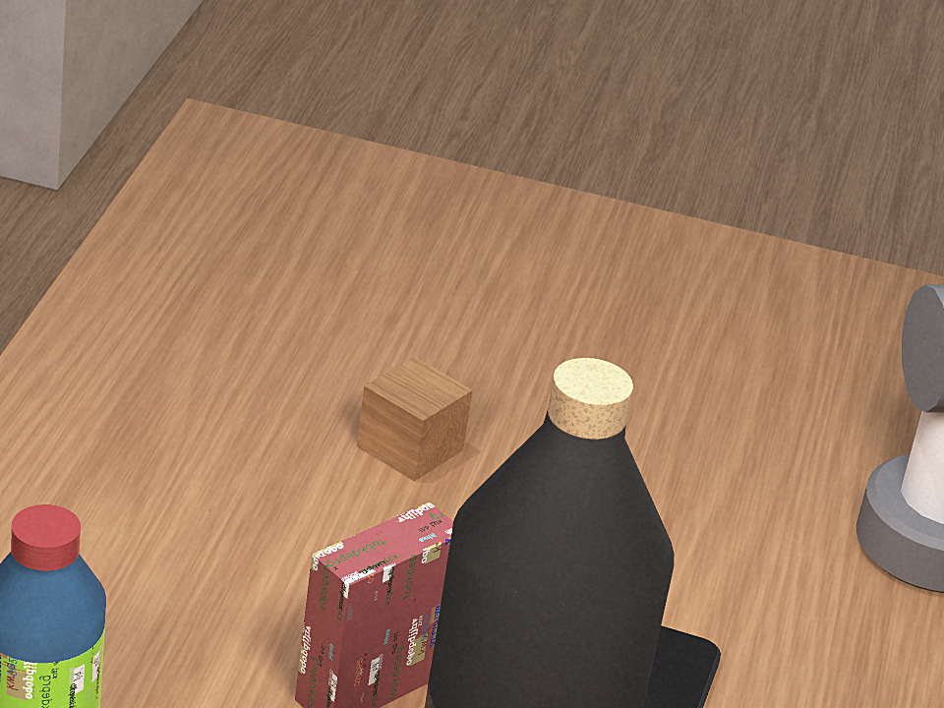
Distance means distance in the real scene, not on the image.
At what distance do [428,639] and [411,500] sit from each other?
153mm

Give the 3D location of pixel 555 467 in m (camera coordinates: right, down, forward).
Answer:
(0.031, 0.043, 1.007)

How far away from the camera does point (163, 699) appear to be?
50.62 inches

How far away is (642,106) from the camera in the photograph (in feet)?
11.732

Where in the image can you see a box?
(374, 613)

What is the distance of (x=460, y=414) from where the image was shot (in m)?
1.458

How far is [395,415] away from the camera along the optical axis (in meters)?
1.440

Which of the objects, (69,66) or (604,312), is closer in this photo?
(604,312)

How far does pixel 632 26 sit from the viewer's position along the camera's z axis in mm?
3765

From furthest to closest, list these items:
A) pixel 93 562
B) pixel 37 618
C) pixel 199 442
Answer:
pixel 199 442 > pixel 93 562 > pixel 37 618

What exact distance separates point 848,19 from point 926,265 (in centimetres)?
65.3

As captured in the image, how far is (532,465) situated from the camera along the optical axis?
1013 millimetres

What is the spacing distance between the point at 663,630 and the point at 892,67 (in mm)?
2509

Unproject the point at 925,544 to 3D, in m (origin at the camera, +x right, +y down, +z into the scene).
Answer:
(0.239, 0.100, 1.411)

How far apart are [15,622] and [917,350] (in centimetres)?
49.8

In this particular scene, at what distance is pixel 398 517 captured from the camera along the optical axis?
1274 mm

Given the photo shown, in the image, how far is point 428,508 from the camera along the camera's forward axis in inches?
50.50

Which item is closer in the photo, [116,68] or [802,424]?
[802,424]
